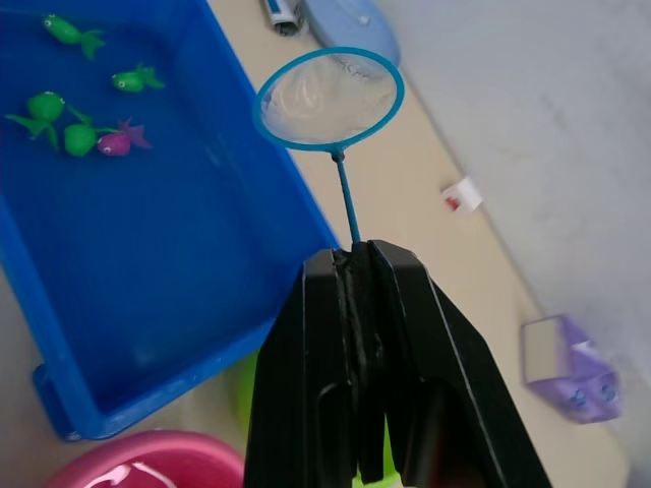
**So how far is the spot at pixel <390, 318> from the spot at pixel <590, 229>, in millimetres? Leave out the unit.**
642

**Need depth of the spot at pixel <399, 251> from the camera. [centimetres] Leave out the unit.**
8.2

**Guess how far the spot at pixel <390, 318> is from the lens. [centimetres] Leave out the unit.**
6.8

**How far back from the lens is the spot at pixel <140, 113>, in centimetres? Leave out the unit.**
31.9

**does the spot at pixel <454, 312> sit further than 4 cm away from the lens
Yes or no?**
yes

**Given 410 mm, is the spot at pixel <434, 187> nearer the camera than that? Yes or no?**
no

